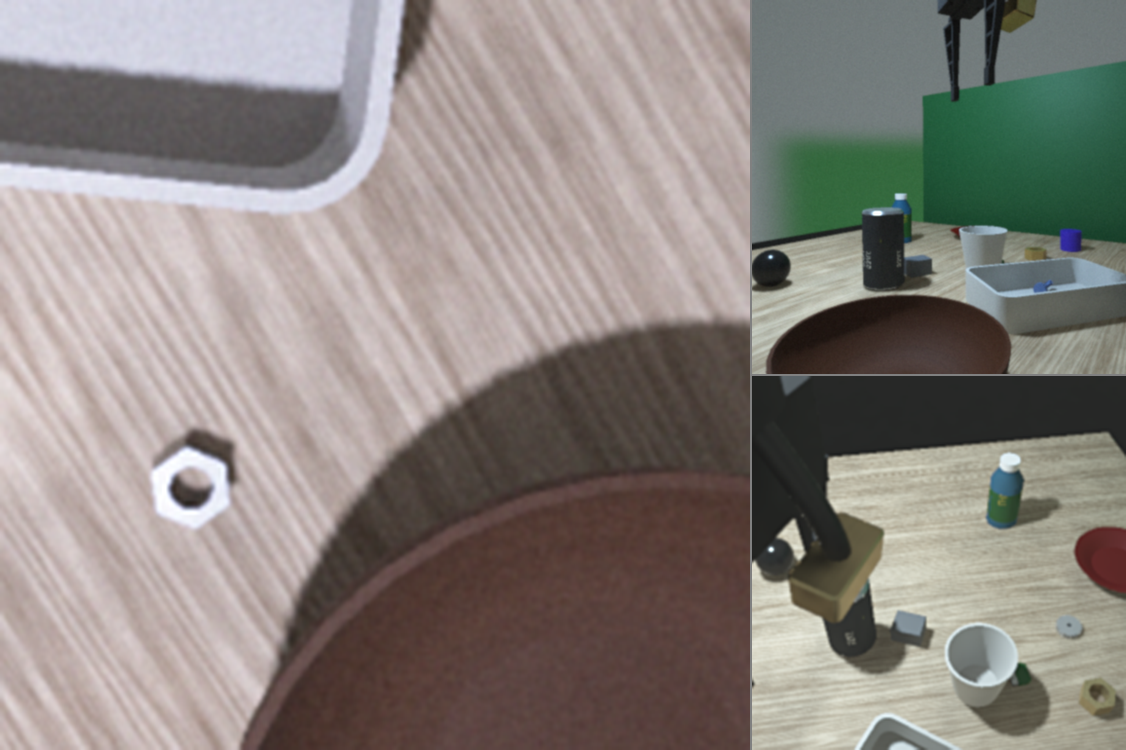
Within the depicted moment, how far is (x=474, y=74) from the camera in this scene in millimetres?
366

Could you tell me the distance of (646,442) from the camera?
39.3 cm

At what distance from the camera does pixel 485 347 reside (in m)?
0.382

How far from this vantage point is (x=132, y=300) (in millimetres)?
367

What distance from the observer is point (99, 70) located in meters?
0.350

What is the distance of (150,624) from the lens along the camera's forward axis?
38.5 cm

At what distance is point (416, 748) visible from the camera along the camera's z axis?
1.303 ft
